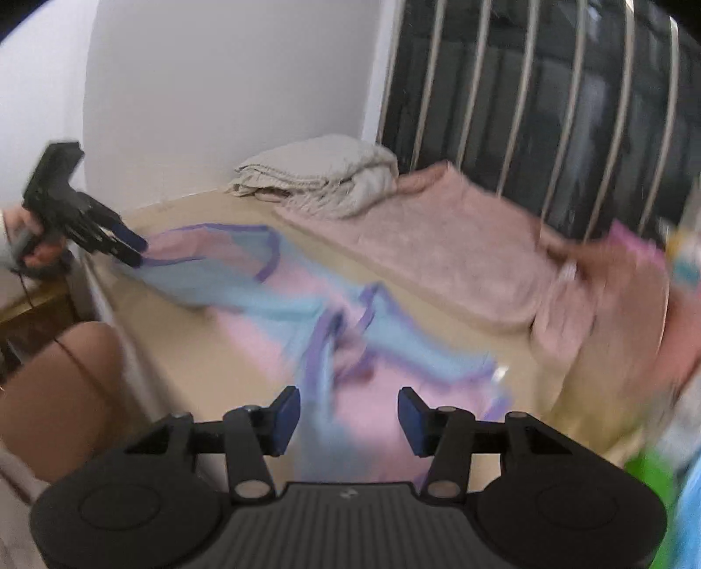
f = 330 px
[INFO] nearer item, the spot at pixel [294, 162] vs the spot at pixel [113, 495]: The spot at pixel [113, 495]
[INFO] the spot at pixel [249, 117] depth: 26.1 inches
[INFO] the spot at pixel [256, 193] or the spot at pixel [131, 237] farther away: The spot at pixel [256, 193]
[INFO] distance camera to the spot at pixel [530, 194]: 28.9 inches
